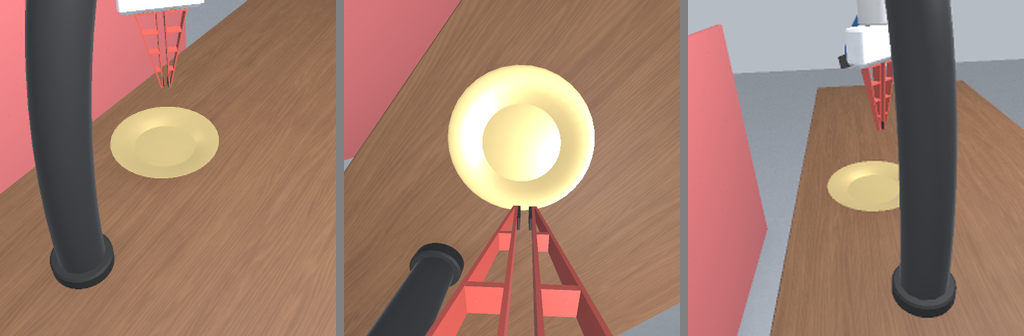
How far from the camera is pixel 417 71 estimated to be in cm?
23.2

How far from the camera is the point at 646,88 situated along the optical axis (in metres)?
0.215

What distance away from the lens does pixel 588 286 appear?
33.5 cm

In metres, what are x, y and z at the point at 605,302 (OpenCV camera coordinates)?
(0.192, 0.274, 0.347)

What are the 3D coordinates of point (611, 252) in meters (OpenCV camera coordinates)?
(0.181, 0.153, 0.305)

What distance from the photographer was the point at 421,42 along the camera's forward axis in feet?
2.476

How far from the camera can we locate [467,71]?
227mm

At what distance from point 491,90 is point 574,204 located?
20.8cm

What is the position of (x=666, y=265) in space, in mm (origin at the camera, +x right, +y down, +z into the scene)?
(288, 179, 305)

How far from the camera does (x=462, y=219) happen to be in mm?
302

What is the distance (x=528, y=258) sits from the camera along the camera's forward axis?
0.321m

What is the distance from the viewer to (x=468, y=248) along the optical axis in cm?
32.2

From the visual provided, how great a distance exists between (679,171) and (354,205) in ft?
1.684

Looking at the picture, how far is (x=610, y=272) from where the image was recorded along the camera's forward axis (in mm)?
320
